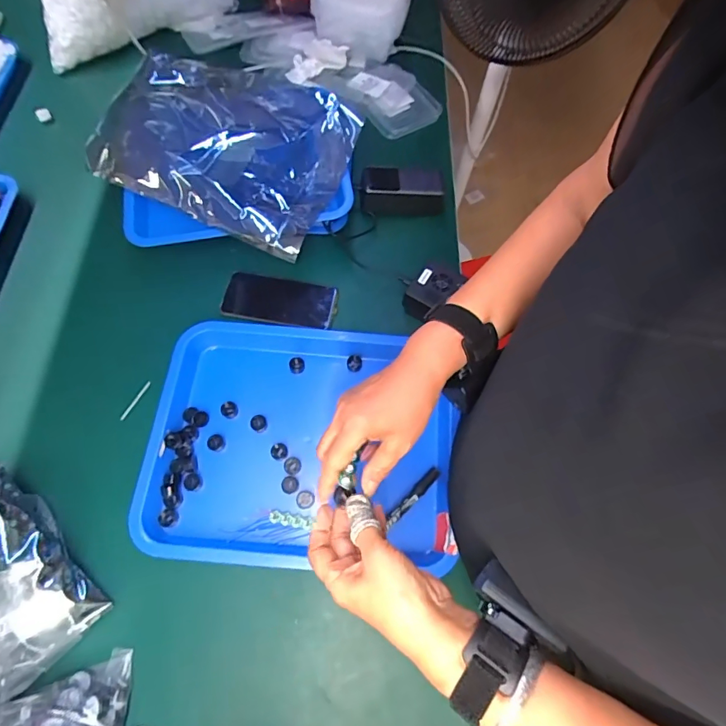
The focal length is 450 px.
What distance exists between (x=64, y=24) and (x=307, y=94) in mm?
423

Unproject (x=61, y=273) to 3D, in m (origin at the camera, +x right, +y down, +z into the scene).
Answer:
(-0.584, -0.173, 0.862)

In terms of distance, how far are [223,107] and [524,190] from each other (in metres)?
1.410

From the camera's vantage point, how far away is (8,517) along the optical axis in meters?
0.494

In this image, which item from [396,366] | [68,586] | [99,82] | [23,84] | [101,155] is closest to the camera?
[396,366]

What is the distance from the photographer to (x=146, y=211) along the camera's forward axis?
62.3cm

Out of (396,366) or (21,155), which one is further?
(21,155)

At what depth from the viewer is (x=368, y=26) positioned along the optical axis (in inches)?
30.48

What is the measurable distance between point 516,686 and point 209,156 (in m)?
0.683

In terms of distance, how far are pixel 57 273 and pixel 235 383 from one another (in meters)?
0.521

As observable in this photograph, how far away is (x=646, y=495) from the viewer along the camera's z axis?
0.621 ft

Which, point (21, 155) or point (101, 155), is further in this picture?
point (21, 155)

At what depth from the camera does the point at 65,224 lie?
0.840 m

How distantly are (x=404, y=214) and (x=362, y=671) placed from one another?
0.636m

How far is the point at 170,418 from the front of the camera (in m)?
0.573

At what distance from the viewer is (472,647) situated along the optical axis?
28.9cm

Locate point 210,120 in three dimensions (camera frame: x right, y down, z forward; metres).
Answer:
(-0.233, -0.372, 0.683)

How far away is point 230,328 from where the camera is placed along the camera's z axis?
0.616 metres

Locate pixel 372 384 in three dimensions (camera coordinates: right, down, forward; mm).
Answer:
(8, 19, 396)

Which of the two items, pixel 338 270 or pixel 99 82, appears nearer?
pixel 338 270

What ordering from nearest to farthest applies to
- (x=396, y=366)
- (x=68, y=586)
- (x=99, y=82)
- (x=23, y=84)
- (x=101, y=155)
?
(x=396, y=366), (x=68, y=586), (x=101, y=155), (x=23, y=84), (x=99, y=82)

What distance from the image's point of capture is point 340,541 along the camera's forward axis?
38.9 centimetres

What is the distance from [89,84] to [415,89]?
0.587 meters
